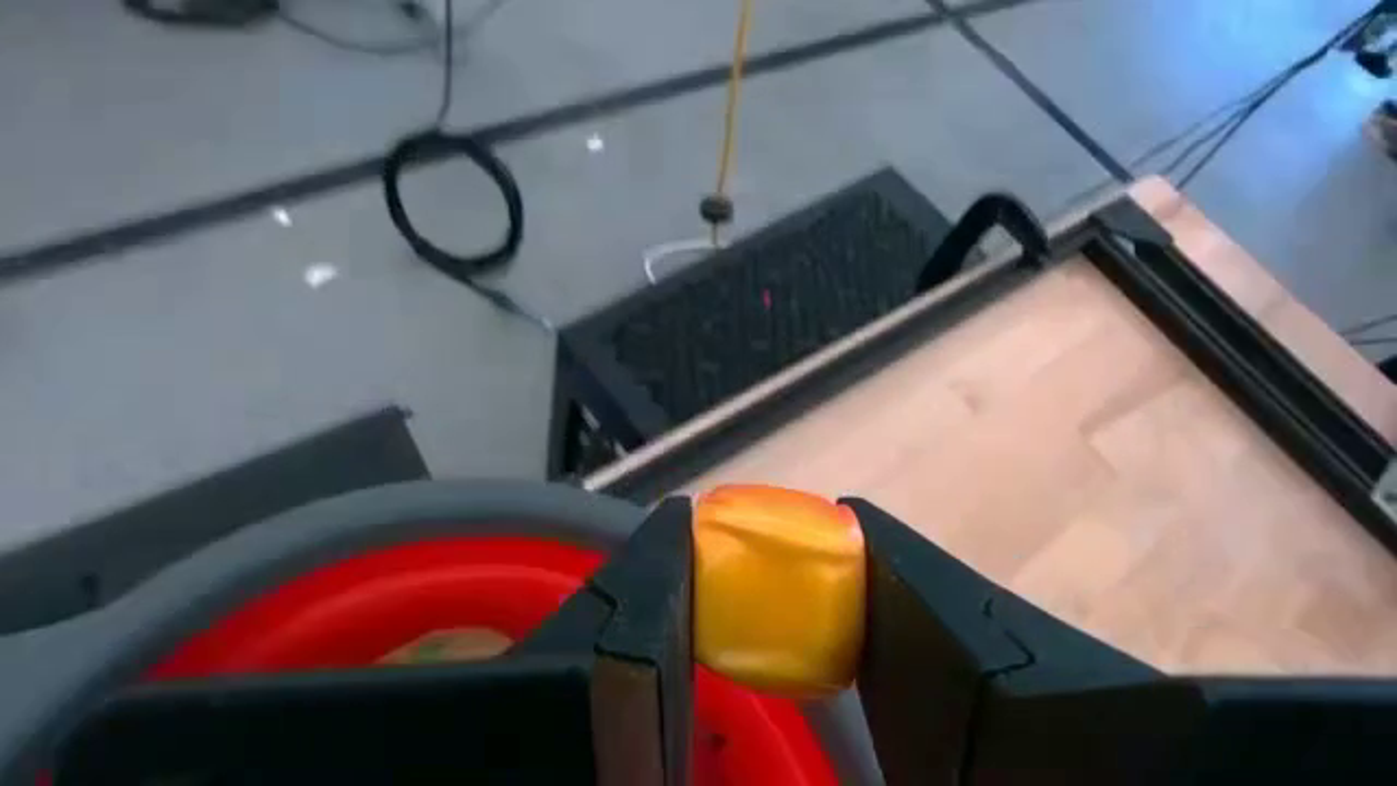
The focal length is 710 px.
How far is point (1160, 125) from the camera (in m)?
2.496
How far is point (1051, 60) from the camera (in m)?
2.562
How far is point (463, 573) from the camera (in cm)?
18.4
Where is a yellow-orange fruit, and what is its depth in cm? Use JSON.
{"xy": [769, 586], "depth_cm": 8.6}
